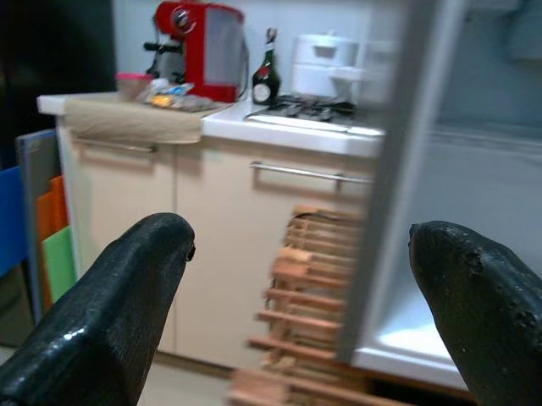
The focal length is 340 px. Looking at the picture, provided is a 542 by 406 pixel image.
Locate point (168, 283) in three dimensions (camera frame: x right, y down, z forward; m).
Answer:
(-0.026, 0.022, 0.088)

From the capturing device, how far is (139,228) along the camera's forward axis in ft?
0.272

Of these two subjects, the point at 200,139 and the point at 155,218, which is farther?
the point at 200,139

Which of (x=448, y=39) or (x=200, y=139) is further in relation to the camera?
(x=200, y=139)

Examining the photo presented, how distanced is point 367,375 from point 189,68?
0.941 m

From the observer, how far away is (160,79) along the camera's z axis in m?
1.028

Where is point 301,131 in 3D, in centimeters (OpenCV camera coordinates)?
(6.1, -13.9, 70.7)

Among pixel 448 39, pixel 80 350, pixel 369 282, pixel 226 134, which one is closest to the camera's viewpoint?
pixel 80 350

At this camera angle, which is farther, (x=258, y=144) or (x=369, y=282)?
(x=258, y=144)

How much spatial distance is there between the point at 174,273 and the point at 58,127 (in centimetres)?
89.6

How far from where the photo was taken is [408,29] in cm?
24.1

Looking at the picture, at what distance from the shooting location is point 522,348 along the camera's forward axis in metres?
0.061

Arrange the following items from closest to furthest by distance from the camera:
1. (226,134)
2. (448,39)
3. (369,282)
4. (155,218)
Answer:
(155,218) → (448,39) → (369,282) → (226,134)

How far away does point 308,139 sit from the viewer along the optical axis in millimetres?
697

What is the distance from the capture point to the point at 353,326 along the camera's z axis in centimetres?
34.1

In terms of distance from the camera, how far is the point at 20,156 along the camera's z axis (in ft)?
2.529

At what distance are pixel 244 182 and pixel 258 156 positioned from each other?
7.0cm

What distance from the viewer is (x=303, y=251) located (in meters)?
0.568

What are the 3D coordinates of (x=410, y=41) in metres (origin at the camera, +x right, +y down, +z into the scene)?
(0.099, -0.113, 0.244)

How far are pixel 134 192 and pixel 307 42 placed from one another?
59.7 cm

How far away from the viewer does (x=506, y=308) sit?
0.064m

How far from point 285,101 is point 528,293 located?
0.971 metres

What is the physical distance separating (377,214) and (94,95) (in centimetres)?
83.1
